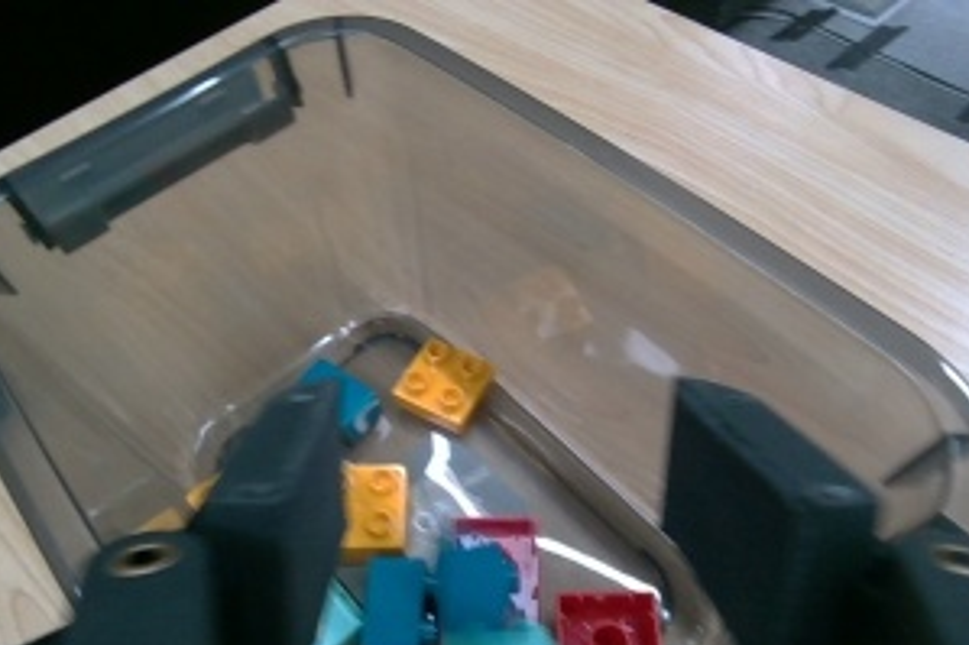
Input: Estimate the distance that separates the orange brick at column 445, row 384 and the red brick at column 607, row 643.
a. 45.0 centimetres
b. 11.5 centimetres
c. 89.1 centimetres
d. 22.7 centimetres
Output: b
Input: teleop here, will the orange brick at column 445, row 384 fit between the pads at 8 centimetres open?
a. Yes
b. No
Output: a
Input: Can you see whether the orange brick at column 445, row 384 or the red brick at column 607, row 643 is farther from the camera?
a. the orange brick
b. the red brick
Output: a
